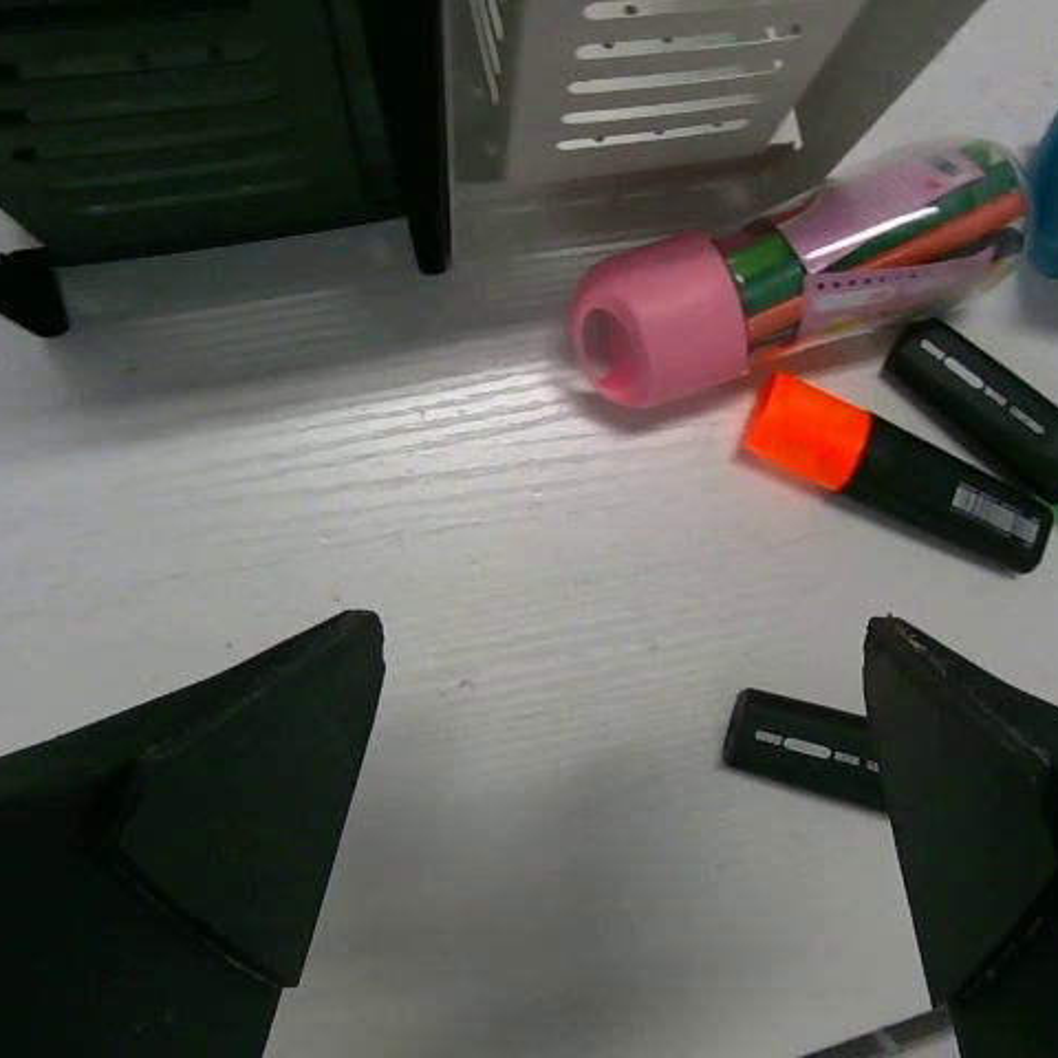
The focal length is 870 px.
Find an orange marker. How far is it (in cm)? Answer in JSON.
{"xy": [898, 468], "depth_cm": 26.0}
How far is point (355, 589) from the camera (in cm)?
24.0
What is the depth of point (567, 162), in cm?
22.4
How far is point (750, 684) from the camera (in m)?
0.263
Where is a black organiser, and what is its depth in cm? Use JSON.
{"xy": [184, 113], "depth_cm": 16.2}
